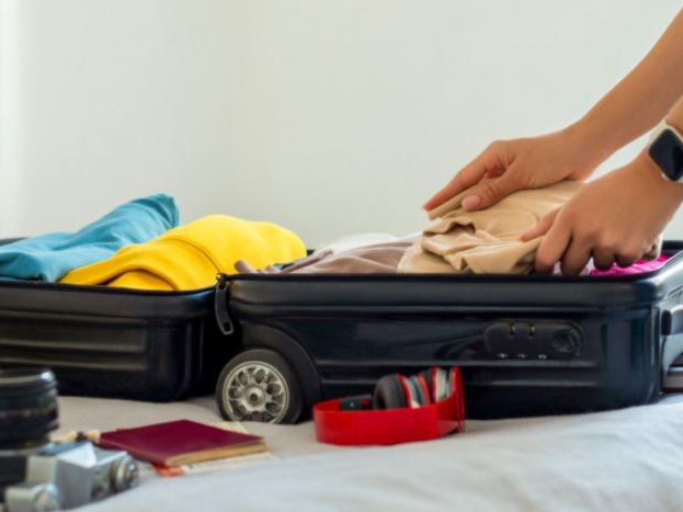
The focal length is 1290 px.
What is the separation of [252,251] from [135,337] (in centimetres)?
21

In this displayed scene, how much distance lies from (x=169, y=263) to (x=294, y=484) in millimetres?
506

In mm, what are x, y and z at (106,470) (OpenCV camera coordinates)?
(-157, 144, 883)

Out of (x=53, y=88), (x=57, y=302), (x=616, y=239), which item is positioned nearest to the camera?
(x=616, y=239)

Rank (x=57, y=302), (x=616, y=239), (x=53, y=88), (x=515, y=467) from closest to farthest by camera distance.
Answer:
(x=515, y=467) → (x=616, y=239) → (x=57, y=302) → (x=53, y=88)

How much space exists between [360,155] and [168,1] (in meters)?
0.70

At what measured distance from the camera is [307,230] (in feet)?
12.8

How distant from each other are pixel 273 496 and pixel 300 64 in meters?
3.12

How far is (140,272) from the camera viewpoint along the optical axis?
1.31 meters

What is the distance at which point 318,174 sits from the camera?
3842mm

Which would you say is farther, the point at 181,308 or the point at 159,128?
the point at 159,128

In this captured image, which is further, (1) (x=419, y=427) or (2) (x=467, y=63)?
(2) (x=467, y=63)

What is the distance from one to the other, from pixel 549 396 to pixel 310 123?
2799 millimetres

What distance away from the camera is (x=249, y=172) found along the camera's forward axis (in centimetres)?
396

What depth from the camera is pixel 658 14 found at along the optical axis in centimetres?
313

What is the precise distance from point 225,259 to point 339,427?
13.1 inches

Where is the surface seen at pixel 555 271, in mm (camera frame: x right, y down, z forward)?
(196, 14, 1180)

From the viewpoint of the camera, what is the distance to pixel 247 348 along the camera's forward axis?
1.19 m

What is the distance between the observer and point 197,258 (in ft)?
4.37

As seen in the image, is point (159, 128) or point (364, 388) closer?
point (364, 388)

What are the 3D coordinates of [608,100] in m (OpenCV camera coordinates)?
(0.28, -0.16, 1.32)

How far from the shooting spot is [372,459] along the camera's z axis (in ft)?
2.97

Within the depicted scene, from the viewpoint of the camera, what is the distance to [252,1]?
3.91m
